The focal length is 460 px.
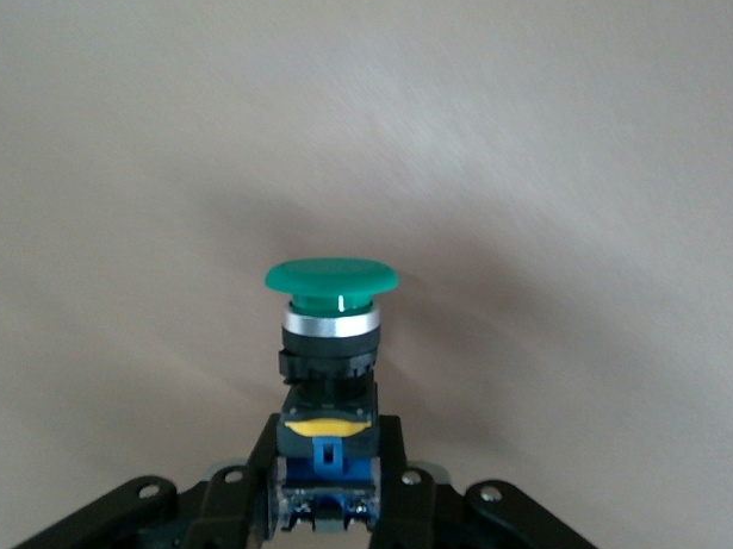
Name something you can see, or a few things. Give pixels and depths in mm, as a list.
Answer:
- green cap [330, 276]: 130 mm

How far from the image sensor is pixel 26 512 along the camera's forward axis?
0.705 ft

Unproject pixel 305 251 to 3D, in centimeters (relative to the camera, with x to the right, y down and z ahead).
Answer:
(-2.3, -0.9, 17.6)

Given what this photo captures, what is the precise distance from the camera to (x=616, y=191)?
0.156 m

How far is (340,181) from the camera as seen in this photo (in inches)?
6.70

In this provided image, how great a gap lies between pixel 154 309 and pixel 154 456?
0.067 m

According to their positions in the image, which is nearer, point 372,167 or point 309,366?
point 309,366

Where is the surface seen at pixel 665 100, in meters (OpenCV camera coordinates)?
(0.098, -0.057, 0.150)

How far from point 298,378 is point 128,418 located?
0.376 feet

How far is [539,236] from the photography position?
16.2 centimetres

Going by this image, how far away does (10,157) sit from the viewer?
7.45 inches

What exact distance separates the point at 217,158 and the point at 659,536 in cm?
22.0

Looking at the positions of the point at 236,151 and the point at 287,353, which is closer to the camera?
the point at 287,353

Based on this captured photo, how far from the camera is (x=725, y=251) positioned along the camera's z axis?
0.154m

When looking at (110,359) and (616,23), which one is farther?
(110,359)

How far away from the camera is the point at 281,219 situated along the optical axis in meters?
0.176

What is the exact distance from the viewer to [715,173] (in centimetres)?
15.1

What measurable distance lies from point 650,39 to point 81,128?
8.23 inches
